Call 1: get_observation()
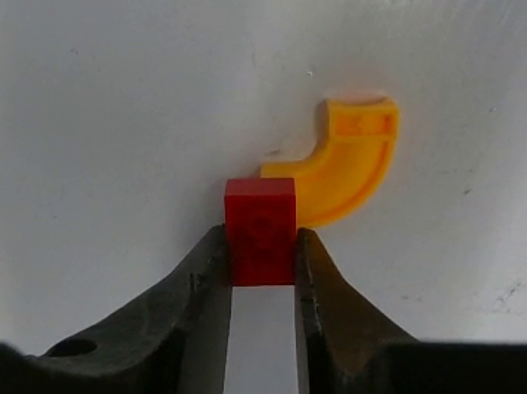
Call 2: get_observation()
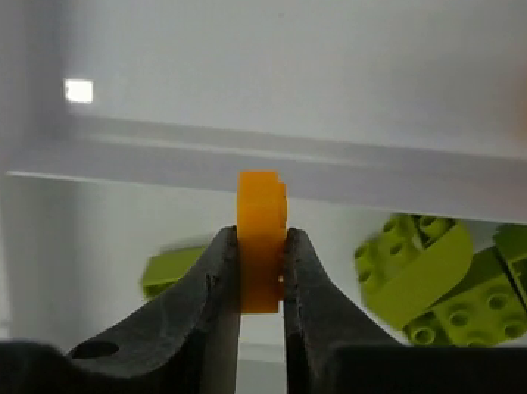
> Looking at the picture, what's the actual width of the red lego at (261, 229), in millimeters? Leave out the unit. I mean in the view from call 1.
16
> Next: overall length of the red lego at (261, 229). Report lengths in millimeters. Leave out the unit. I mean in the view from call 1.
25
